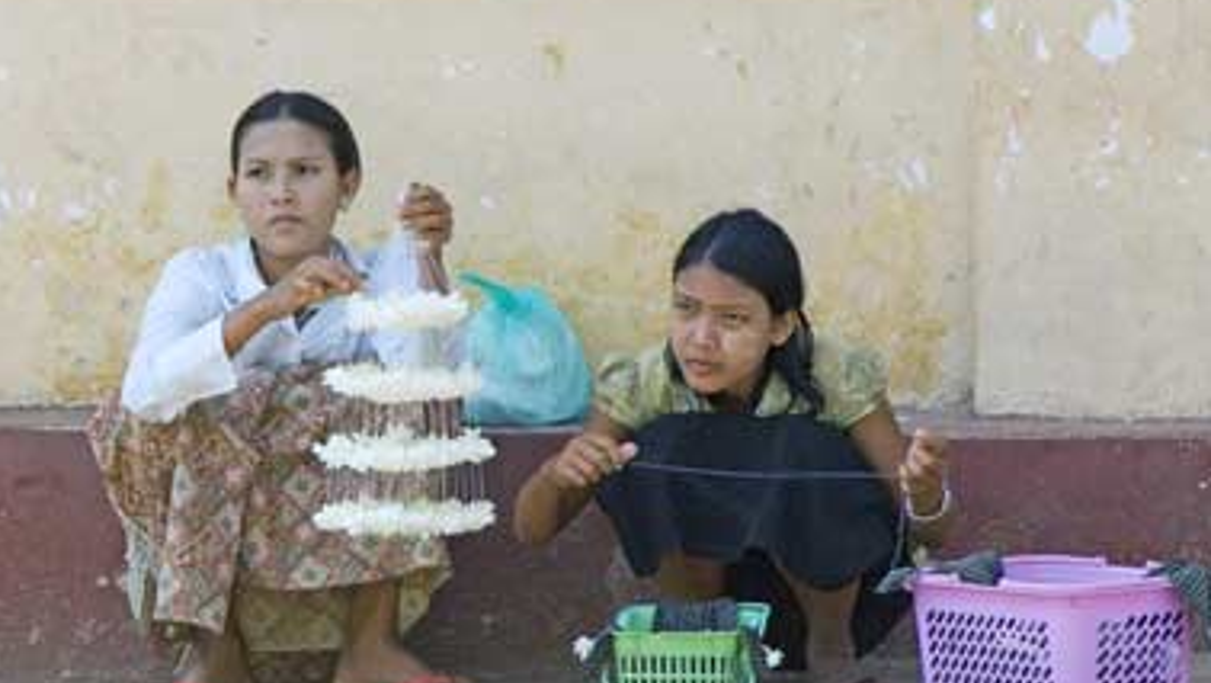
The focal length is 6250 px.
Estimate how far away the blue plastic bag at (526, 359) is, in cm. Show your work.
Edge pixels: (526, 285), (526, 428)
Actual size ≈ 26.0 cm
Size in pixels = 428 - 285 = 143 px
Depth = focal length * actual size / size in pixels = 6250 * 26.0 / 143 = 1136.4 cm
